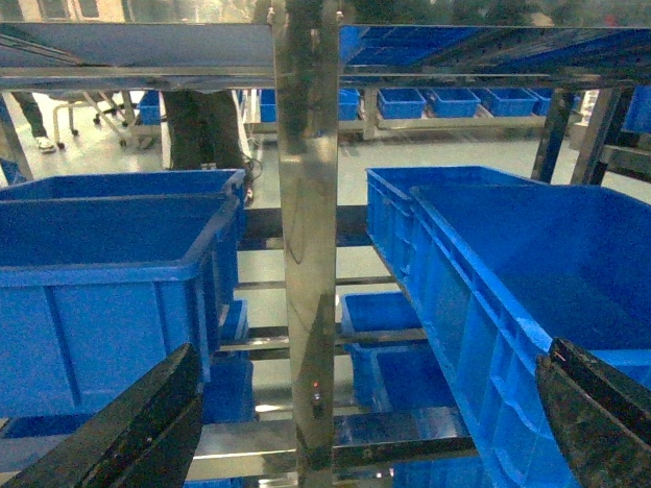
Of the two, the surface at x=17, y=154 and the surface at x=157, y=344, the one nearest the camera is the surface at x=157, y=344.
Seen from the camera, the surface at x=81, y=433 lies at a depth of 7 centimeters.
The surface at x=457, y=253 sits 45 centimeters from the camera.
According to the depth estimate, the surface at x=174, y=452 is 8 centimeters from the camera.
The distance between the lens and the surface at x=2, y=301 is 39 centimeters.
